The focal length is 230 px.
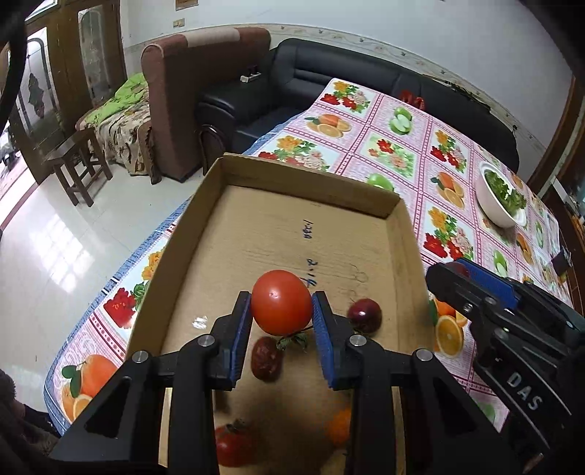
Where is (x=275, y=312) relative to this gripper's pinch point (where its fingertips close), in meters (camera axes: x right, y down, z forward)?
(-0.002, 0.000, -0.027)

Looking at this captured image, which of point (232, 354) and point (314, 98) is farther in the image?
point (314, 98)

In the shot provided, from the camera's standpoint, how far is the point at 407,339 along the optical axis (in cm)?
15.6

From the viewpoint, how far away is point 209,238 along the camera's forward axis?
20.0 centimetres

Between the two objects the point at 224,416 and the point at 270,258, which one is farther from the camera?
the point at 270,258

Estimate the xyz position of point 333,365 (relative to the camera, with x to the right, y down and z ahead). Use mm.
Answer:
(19, 45, 69)

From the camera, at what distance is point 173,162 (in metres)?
1.198

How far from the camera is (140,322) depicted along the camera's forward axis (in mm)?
118

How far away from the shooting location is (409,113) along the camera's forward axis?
36.7 cm

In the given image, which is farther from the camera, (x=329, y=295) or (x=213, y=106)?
(x=213, y=106)

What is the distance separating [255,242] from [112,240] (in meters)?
1.302

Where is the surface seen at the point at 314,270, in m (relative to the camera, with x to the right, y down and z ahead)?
(0.029, 0.027, 0.193)

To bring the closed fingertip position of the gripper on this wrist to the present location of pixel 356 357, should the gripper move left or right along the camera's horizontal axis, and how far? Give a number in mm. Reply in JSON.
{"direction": "right", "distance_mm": 28}

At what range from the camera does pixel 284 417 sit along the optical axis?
120 millimetres

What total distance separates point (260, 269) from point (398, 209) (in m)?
0.160

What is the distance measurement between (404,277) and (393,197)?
0.088 m

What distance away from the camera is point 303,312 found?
0.351 feet

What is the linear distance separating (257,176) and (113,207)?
1481mm

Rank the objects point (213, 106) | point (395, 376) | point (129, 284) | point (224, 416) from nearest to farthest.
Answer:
1. point (395, 376)
2. point (224, 416)
3. point (129, 284)
4. point (213, 106)

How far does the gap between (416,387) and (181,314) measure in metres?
0.160

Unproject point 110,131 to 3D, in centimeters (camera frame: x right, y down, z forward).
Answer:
(-127.1, -80.5, 116.8)

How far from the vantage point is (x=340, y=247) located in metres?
0.211

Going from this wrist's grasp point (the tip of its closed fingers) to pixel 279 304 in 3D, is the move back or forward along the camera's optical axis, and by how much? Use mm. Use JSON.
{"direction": "back", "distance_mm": 27}

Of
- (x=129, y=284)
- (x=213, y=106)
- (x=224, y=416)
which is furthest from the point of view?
(x=213, y=106)

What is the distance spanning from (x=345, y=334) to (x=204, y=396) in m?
0.059

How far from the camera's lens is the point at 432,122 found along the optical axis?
1.183 ft

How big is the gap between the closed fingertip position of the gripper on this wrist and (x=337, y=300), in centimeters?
6.9
